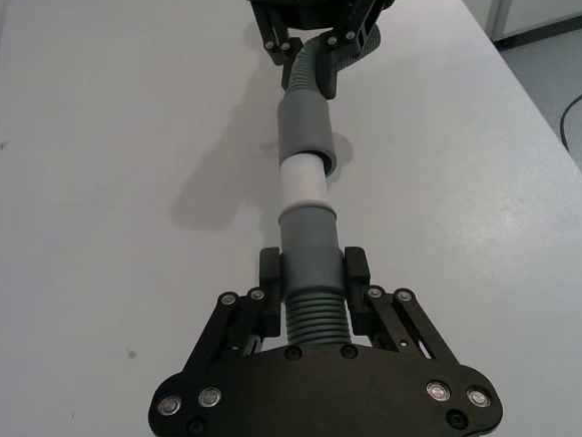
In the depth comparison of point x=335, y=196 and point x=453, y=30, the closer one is point x=335, y=196.
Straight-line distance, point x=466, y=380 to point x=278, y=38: 20.5 cm.
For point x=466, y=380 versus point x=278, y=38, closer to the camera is point x=466, y=380.
